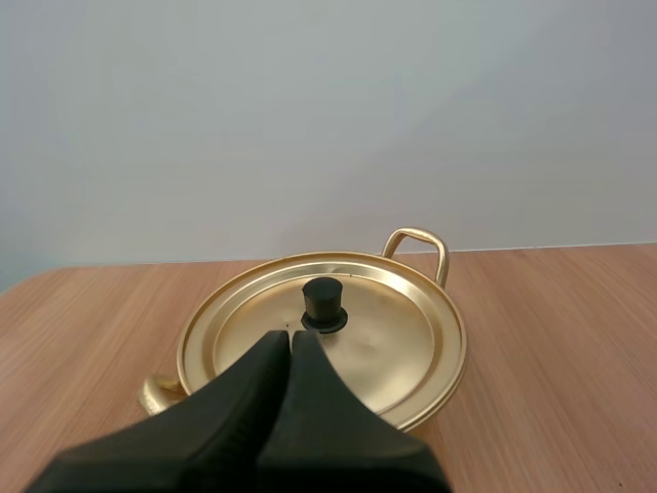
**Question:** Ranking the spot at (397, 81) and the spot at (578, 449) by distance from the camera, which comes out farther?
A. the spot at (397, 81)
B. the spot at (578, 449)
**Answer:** A

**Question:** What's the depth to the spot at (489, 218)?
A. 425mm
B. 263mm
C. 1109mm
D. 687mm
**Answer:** A

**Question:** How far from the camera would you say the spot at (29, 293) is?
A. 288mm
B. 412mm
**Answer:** B

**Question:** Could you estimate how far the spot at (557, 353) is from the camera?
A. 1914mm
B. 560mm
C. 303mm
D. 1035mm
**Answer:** C

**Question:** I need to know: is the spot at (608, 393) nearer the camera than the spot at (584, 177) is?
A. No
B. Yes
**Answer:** B

